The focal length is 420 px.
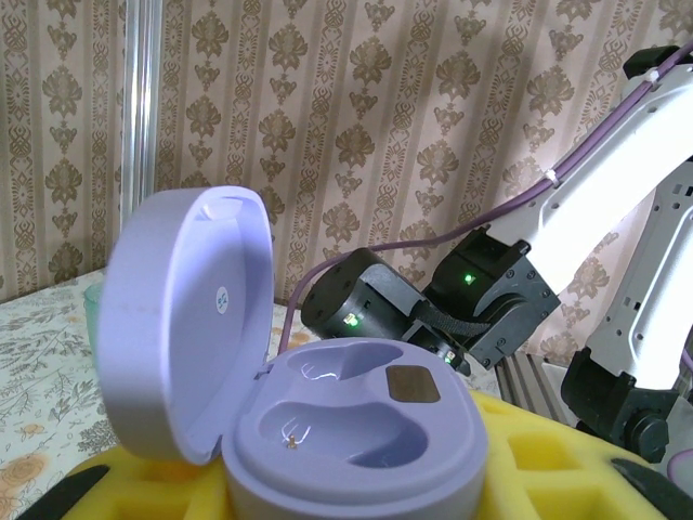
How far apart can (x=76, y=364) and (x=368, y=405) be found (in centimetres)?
54.0

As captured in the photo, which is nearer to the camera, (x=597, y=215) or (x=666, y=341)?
(x=597, y=215)

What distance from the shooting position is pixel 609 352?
39.6cm

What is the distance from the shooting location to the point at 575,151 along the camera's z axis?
1.035 feet

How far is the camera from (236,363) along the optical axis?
86mm

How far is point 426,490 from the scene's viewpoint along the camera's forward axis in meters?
0.050

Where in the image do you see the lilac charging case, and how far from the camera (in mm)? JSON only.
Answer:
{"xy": [357, 433], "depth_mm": 66}

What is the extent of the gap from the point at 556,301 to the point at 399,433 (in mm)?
281

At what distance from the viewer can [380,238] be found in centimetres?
74.8

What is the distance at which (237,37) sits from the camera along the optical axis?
708 millimetres

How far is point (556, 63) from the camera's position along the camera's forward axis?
63.3 cm

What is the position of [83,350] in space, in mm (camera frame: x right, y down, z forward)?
(-331, 111, 519)

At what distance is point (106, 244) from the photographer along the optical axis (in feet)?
2.566

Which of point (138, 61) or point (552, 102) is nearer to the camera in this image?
point (552, 102)

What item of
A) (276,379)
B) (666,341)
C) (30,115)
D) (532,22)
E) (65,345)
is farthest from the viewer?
(532,22)

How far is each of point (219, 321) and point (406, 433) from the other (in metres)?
0.041

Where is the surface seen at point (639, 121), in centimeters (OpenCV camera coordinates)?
(20.4, -9.8, 29.4)

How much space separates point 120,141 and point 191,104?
144mm
